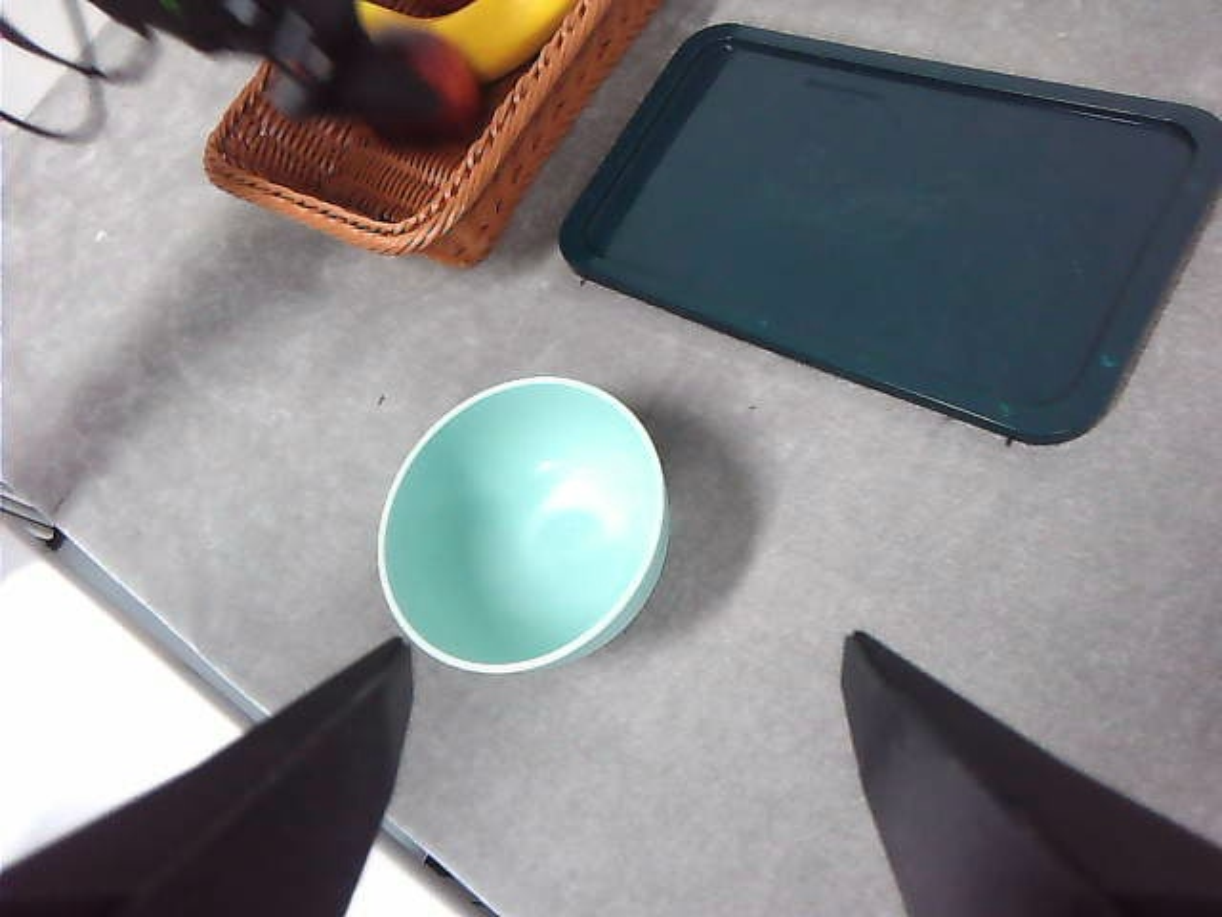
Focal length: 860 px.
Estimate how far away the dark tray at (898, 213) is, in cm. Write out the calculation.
Actual size ≈ 27.2 cm
Edges: (640, 104), (1169, 297)
Size in the image = √((1169 − 640)² + (297 − 104)²) = 563 px
Distance from the camera = focal length × actual size ÷ size in the image = 860 × 27.2 ÷ 563 = 41.5 cm
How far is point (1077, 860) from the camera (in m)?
0.07
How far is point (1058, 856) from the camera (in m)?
0.07
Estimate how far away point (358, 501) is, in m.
0.43
